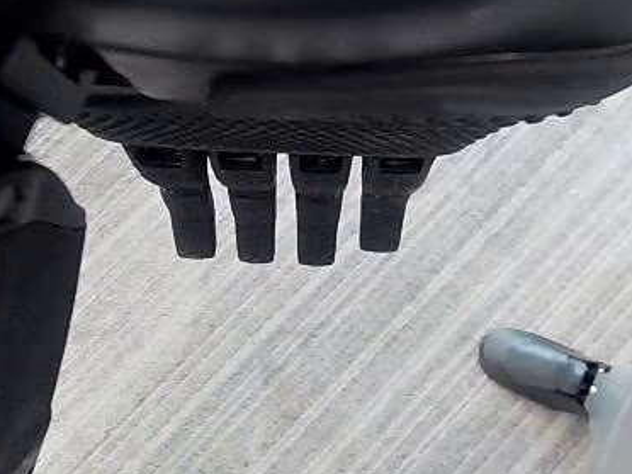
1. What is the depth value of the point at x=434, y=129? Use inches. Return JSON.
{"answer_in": 3.2}
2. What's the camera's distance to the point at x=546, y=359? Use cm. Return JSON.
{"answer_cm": 56.9}
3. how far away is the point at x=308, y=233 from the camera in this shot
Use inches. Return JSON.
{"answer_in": 6.5}
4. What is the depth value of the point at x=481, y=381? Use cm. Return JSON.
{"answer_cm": 58.2}
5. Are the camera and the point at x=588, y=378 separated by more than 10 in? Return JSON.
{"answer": true}
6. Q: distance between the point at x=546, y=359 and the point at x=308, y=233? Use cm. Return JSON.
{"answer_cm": 49.5}
